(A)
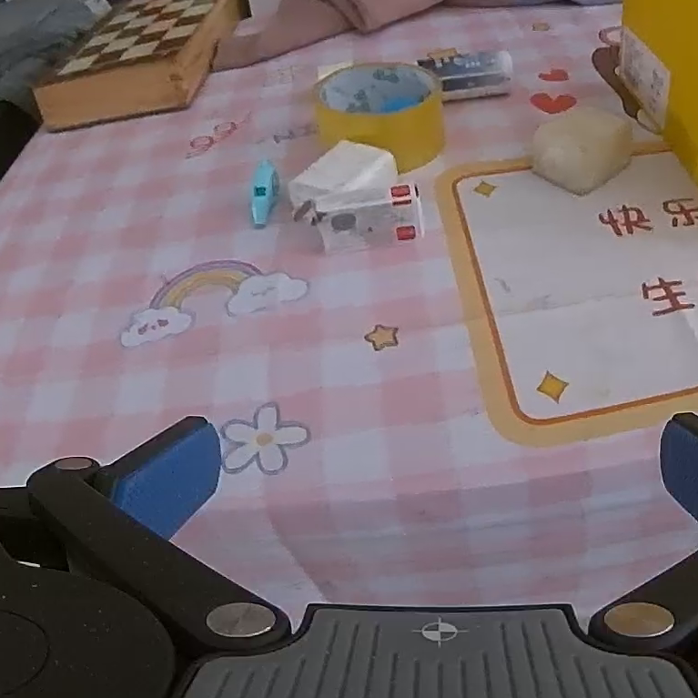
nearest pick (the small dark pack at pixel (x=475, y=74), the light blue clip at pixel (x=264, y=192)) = The light blue clip
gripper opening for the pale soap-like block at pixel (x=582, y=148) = 6.0 cm
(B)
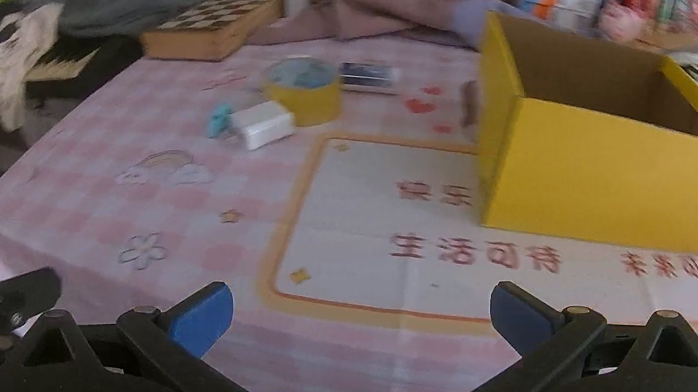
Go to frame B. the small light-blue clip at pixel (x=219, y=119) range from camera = 41.6 cm
